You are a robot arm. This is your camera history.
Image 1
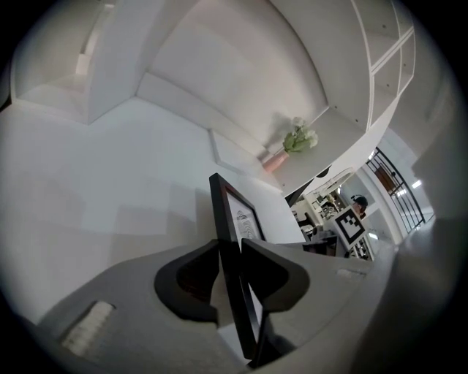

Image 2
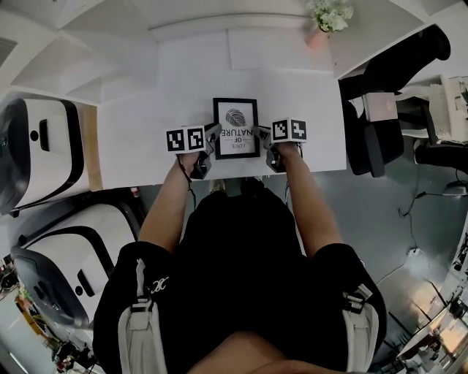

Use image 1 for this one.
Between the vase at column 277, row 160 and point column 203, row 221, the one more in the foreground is point column 203, row 221.
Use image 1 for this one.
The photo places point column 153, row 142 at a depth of 18 cm.
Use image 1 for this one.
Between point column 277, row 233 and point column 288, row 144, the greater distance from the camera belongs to point column 288, row 144.
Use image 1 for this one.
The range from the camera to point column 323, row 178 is 110 cm.
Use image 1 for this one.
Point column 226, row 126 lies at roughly 41 cm from the camera.
